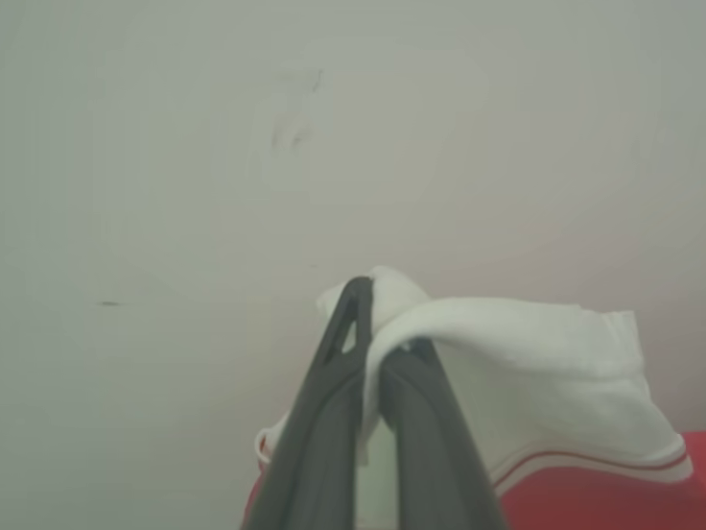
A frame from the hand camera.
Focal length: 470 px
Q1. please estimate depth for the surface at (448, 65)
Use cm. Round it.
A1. 27 centimeters.

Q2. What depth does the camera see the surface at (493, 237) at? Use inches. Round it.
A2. 12 inches.

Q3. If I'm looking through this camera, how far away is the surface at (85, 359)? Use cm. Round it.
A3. 31 centimeters.

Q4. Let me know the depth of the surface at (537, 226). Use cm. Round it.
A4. 31 centimeters.

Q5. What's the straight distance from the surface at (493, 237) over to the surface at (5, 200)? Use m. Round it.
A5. 0.29 meters.

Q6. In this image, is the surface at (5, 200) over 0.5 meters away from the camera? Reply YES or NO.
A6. NO.

